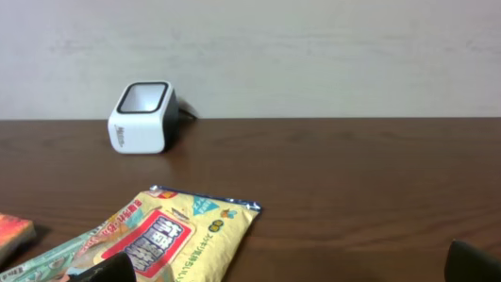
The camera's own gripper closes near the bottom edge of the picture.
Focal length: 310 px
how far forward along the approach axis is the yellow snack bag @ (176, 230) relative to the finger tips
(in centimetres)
16.6
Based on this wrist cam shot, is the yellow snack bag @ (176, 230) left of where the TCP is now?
Yes.
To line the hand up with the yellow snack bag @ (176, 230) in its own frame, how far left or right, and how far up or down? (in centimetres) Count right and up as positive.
[-10.2, -10.8]
